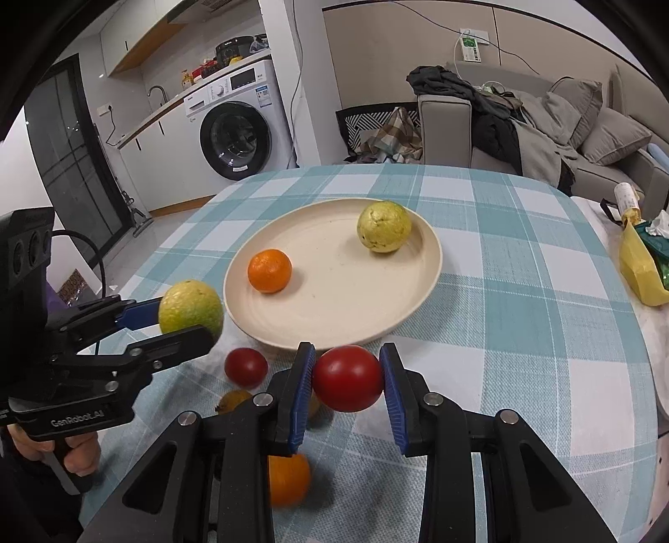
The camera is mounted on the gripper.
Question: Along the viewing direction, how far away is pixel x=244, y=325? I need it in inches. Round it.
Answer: Roughly 7 in

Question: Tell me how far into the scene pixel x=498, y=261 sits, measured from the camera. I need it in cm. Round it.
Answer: Roughly 22 cm

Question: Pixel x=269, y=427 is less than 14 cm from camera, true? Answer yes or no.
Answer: Yes

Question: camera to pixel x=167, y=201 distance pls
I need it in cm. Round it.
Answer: Roughly 194 cm

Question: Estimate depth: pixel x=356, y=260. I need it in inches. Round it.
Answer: Roughly 10 in

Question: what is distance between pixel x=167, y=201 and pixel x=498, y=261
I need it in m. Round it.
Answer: Roughly 2.67 m

